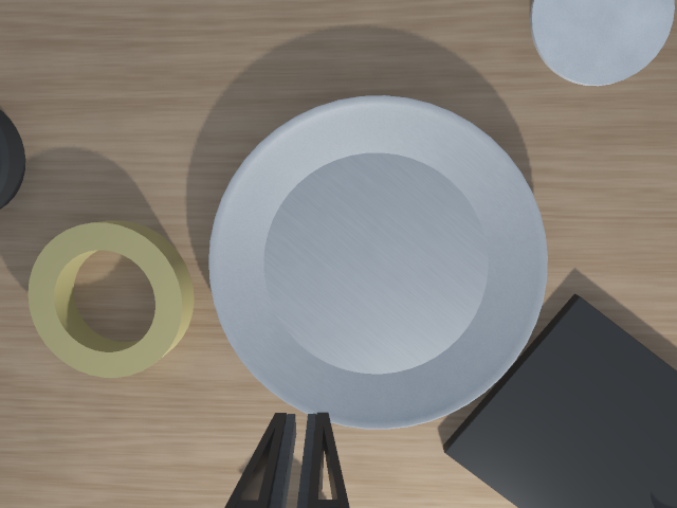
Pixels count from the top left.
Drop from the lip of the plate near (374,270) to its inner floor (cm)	1.5cm
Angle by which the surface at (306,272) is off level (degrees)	0°
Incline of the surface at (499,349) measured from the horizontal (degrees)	24°
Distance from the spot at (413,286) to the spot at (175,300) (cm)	17.3cm
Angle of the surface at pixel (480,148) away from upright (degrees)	66°
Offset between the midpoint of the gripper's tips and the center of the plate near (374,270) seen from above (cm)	2.0cm
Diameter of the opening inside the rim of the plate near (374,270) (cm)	23.5cm
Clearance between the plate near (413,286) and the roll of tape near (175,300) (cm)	2.1cm
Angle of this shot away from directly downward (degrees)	9°
